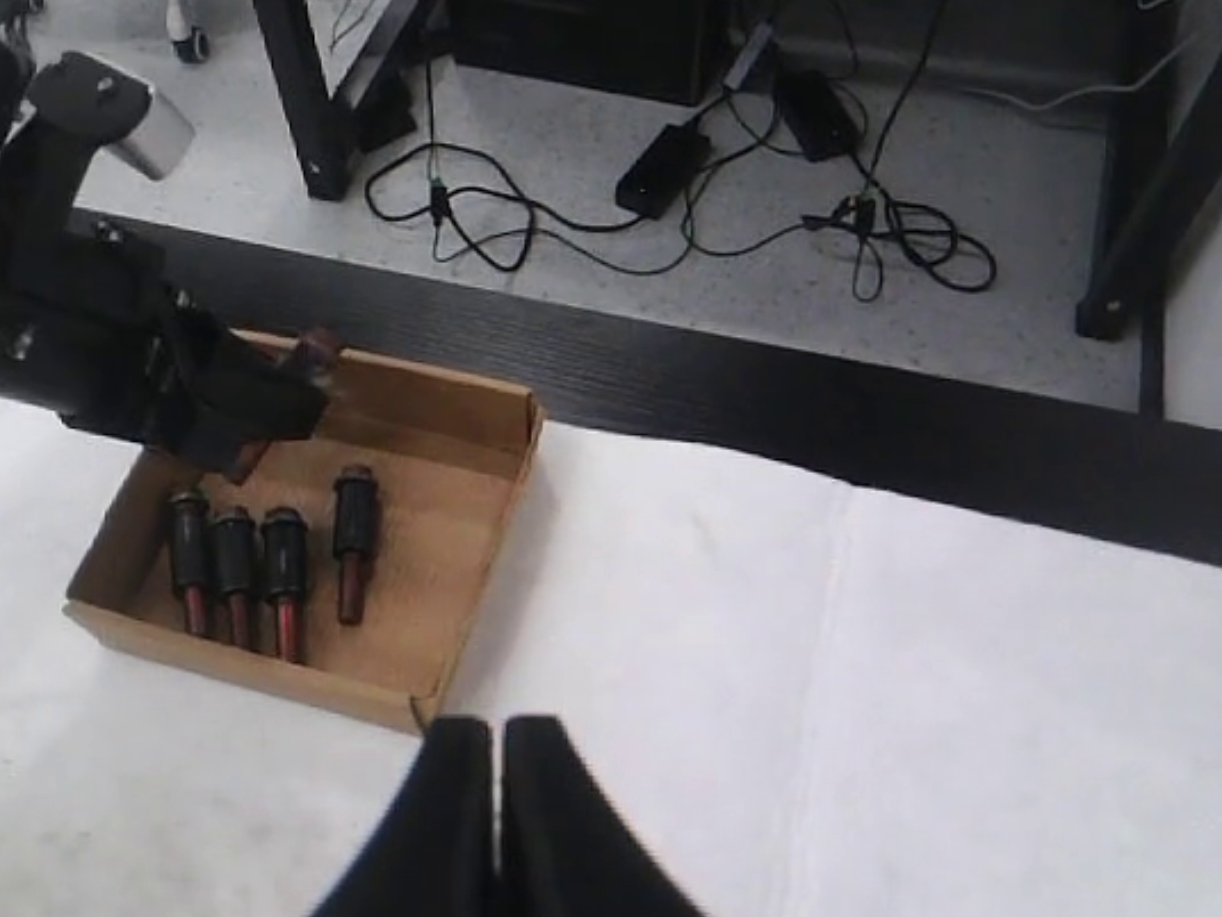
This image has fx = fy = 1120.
depth at the cardboard box @ column 445, row 436 = 53 cm
width across the cardboard box @ column 445, row 436 = 16 cm
